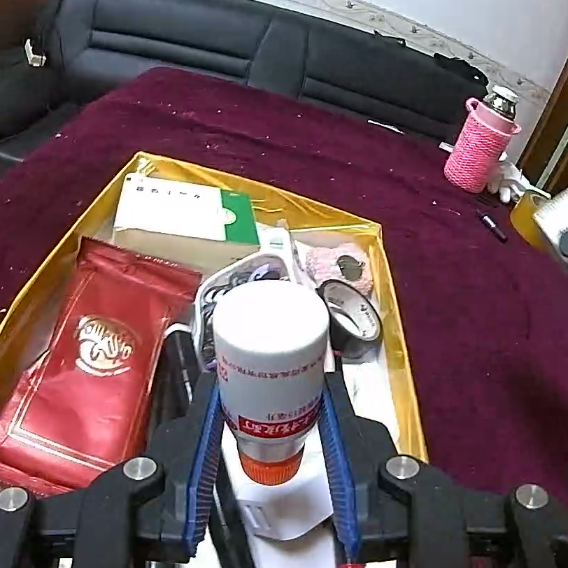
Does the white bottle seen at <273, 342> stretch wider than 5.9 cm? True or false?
false
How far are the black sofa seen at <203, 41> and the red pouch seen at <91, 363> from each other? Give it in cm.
~147.0 cm
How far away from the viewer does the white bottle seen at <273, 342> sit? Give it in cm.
Depth: 10.0 cm.
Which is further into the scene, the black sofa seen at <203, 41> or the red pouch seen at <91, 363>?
That's the black sofa.
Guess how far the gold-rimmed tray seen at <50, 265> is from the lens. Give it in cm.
22.8 cm from the camera.
